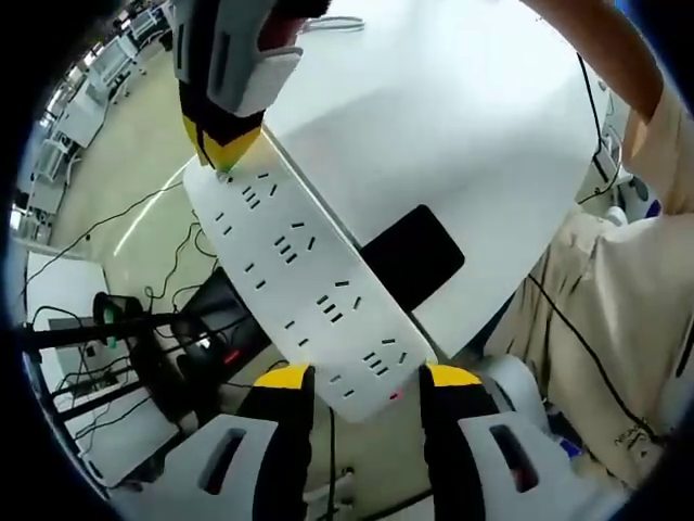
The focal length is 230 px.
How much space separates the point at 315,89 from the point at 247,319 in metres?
0.851

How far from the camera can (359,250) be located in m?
0.142

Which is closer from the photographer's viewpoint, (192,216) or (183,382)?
(183,382)

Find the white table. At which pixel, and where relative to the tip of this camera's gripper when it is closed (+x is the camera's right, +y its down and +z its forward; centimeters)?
(455, 119), offset (8.5, -17.3, 3.5)

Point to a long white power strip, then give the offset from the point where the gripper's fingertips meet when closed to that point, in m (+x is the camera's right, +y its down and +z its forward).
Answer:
(303,282), offset (-0.031, -0.038, 0.001)

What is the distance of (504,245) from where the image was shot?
0.150m

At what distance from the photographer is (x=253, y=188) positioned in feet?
0.420

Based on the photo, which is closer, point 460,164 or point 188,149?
point 460,164

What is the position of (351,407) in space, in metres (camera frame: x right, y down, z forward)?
(-0.006, 0.093, 0.121)

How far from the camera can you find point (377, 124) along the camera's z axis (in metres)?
0.153

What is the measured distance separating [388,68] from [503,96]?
138mm

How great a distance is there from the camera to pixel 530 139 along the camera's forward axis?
0.549ft

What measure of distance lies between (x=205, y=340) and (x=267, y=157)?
94.6 cm

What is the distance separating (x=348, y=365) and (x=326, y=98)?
0.199 meters

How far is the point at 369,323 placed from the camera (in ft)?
0.407

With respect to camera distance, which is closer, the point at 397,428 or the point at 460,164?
the point at 460,164

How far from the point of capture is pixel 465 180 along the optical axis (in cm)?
15.3

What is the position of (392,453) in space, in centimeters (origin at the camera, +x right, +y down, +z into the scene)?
(15.1, 97.0, 83.2)

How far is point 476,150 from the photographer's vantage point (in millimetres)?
157
